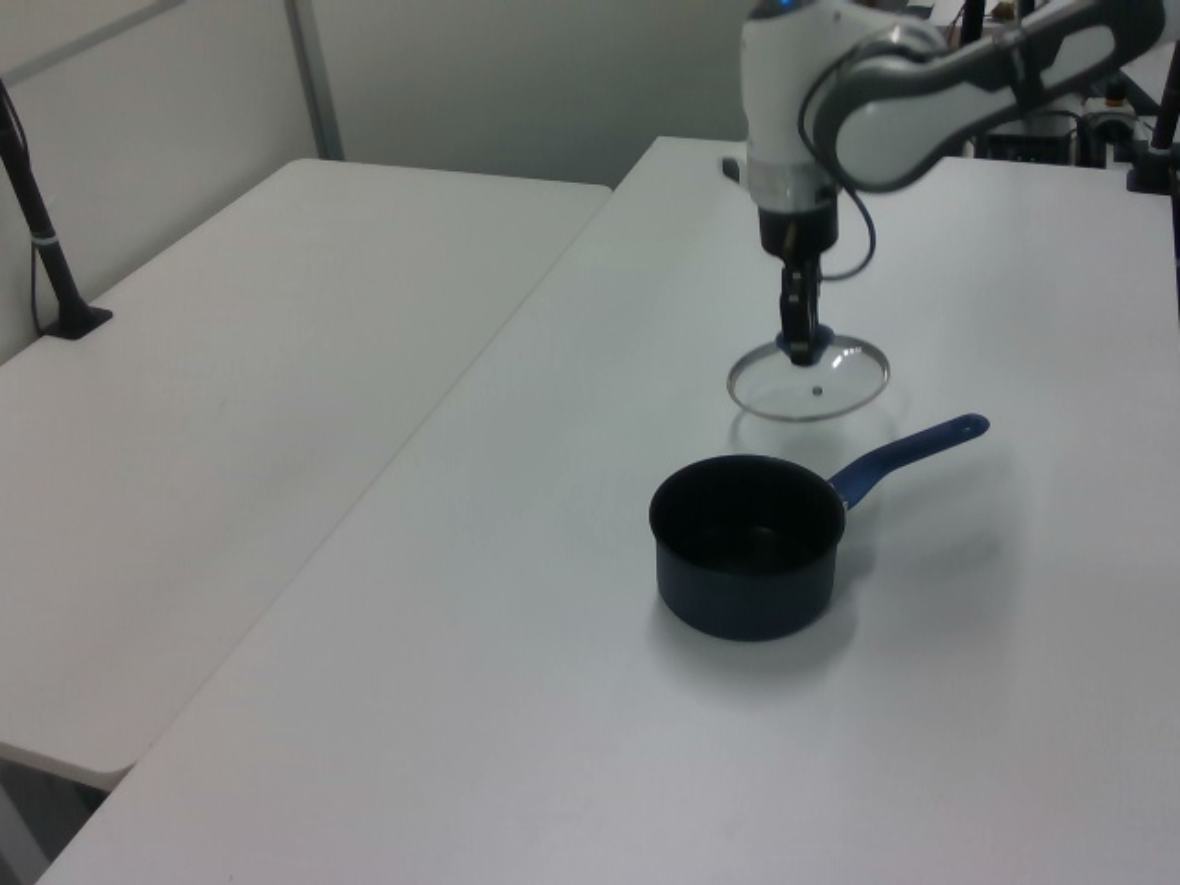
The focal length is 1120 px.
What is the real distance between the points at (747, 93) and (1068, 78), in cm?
26.7
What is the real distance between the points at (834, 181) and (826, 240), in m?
0.061
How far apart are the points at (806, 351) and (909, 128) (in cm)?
30.5
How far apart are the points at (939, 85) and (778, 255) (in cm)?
25.6
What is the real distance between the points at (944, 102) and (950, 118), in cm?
1.4
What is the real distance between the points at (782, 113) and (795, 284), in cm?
17.2
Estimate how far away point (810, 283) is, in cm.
109.4
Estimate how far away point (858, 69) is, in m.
0.900
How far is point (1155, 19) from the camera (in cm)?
80.1
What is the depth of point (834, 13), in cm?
93.4
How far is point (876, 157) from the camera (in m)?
0.880
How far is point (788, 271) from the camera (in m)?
1.079
